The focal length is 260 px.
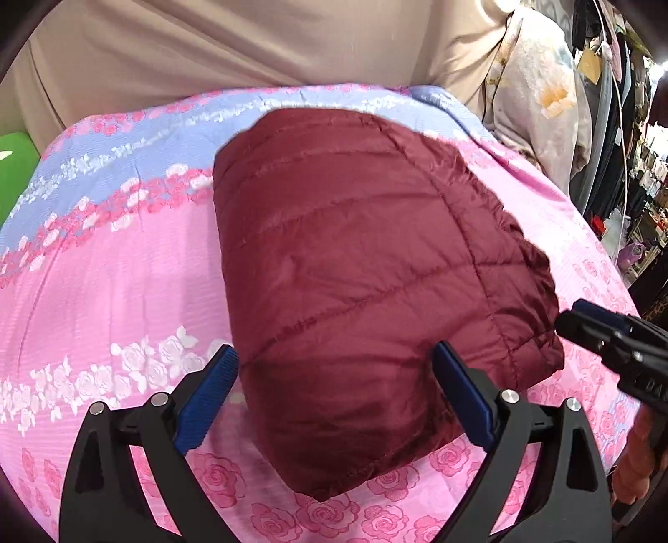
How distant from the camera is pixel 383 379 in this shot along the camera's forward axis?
0.355 ft

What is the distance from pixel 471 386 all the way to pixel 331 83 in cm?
73.7

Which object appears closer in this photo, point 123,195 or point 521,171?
point 123,195

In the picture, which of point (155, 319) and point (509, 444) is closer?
point (509, 444)

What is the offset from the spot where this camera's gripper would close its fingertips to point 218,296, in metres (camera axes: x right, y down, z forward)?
(-0.090, -0.018, 0.056)

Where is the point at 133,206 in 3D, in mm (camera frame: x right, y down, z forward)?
(-261, -89, 248)

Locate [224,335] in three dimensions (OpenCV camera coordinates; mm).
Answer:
(-79, 43, 168)

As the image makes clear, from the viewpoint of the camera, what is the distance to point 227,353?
10.7cm

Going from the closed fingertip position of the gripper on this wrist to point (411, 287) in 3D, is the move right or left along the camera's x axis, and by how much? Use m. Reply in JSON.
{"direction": "right", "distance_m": 0.043}

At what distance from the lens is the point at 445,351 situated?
0.11m

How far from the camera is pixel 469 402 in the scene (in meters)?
0.08

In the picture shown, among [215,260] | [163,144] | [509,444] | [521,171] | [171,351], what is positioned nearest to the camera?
[509,444]

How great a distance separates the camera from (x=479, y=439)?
6.4 centimetres

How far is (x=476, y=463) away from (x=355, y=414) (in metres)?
0.13

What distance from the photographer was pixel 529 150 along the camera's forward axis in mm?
510

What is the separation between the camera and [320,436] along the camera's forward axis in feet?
0.32

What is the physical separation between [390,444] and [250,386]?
2.95 inches

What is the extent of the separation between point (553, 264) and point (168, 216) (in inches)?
20.90

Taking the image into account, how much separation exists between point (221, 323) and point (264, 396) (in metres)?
0.08

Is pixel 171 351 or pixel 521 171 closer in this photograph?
pixel 171 351

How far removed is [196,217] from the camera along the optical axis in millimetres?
242

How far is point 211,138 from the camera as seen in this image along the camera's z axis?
368 millimetres

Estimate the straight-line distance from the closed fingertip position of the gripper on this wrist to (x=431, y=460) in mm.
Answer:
115

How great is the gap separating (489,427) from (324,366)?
0.237 feet

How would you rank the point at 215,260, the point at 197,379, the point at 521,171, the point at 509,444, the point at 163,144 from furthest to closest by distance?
the point at 521,171
the point at 163,144
the point at 215,260
the point at 197,379
the point at 509,444

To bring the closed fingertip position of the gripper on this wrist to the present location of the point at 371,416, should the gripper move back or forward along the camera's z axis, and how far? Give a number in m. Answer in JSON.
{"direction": "back", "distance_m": 0.030}

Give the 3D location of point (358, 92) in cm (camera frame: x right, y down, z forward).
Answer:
(6.2, -47.0, 53.8)
